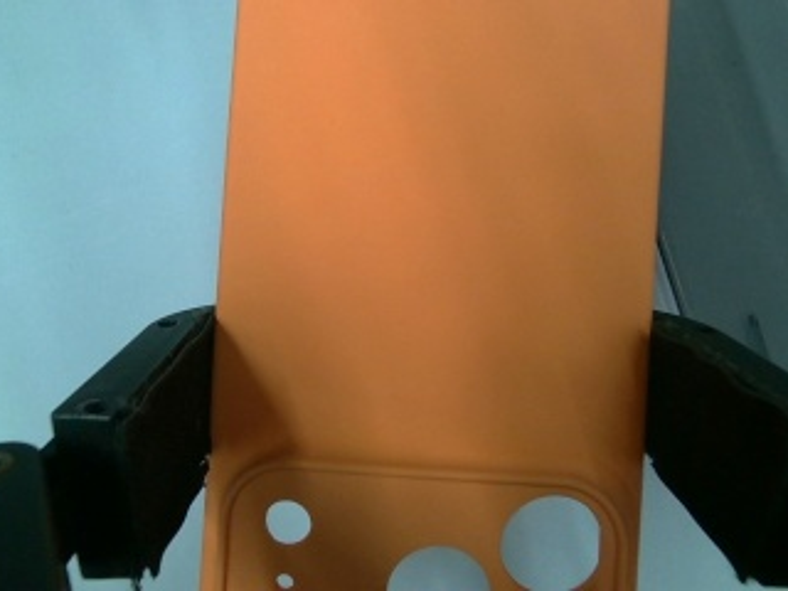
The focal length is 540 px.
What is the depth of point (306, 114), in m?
0.08
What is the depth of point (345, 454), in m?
0.08
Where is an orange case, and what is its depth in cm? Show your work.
Pixel: (434, 311)
Edge pixels: (219, 283), (649, 307)
Size in pixels = √((649 − 219)² + (307 − 283)²) = 431 px
Physical size ≈ 6.4 cm
Depth = focal length × physical size ÷ size in pixels = 540 × 6.4 ÷ 431 = 8.0 cm
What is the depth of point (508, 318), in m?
0.08
